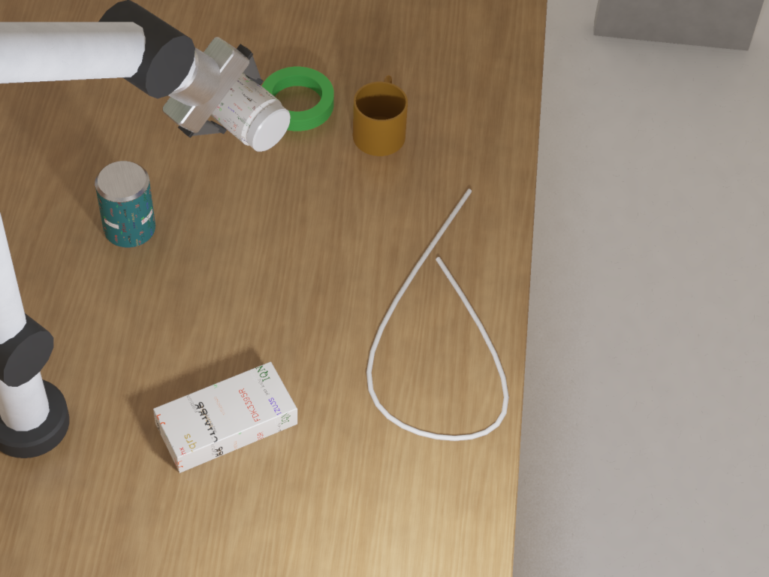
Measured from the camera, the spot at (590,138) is 11.2 feet away.
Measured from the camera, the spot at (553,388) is 9.9 feet away.
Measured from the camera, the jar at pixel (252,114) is 6.3 feet away.
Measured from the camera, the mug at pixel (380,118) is 7.6 feet away.
